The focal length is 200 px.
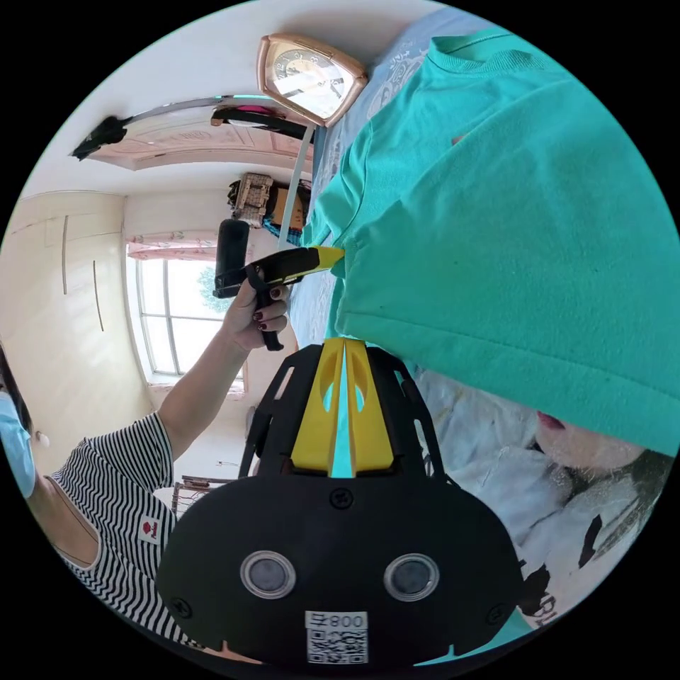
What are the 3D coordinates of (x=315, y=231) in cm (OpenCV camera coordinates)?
(-12.2, -48.7, 75.3)

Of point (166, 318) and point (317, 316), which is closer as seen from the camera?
point (317, 316)

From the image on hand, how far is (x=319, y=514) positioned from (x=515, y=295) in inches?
6.84

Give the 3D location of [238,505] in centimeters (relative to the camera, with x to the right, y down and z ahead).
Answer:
(-3.0, 4.4, 4.0)

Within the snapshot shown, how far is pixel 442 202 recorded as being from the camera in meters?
0.171

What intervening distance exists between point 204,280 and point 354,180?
487.5 cm

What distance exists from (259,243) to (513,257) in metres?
4.492

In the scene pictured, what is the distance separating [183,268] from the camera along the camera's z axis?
3.451m

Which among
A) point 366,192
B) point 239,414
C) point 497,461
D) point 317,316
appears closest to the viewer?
point 497,461

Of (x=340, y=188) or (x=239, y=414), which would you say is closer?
(x=340, y=188)

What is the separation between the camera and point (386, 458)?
0.062 meters

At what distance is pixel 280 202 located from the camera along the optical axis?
2.513m

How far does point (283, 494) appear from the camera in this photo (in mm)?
45

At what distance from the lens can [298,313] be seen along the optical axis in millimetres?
1027

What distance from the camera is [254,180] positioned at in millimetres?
2089

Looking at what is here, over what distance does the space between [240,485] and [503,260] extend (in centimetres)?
20.6

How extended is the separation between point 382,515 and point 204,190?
484.5 cm

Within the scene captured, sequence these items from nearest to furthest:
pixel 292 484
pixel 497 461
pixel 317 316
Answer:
pixel 292 484
pixel 497 461
pixel 317 316

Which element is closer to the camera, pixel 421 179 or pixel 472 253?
pixel 472 253

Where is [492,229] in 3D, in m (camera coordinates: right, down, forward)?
(0.128, -0.101, 0.125)

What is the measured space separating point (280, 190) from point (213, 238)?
73.53 inches

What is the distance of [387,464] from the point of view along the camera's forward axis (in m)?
0.060

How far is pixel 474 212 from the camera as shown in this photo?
0.452 ft
